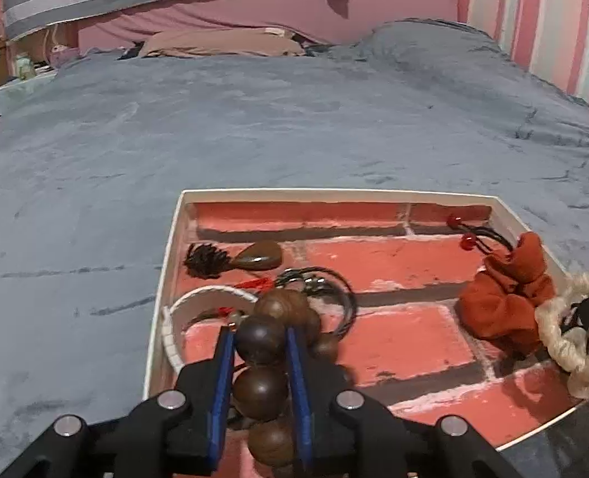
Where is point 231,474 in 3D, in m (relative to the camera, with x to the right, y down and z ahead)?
(-0.028, 0.114, 0.136)

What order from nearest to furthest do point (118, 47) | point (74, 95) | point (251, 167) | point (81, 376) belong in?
1. point (81, 376)
2. point (251, 167)
3. point (74, 95)
4. point (118, 47)

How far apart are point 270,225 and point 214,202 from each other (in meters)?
0.053

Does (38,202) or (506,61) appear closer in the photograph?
(38,202)

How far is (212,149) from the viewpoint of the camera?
0.428 metres

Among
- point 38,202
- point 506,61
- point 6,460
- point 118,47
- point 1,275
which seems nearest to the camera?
point 6,460

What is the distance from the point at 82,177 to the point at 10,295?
7.60 inches

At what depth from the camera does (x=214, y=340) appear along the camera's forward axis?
0.199 meters

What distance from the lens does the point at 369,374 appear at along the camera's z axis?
0.193m

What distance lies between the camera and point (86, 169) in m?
0.365

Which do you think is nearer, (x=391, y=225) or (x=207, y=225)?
(x=207, y=225)

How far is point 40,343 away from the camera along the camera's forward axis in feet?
0.565

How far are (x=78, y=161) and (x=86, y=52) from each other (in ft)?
4.368

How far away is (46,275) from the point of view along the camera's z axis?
0.722 ft

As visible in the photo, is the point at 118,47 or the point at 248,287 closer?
the point at 248,287

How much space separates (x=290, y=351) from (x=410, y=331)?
0.486ft

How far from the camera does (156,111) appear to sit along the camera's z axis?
1.805 ft

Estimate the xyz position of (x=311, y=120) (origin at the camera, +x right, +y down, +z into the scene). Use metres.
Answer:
(0.031, -0.200, 0.557)

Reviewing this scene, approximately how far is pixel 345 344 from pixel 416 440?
0.476 feet

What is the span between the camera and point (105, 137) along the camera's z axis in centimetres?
44.9

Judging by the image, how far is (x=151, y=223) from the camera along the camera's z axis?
11.43 inches

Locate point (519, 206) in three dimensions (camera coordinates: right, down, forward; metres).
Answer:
(0.320, -0.046, 0.409)

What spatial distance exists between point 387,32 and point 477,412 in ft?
5.128
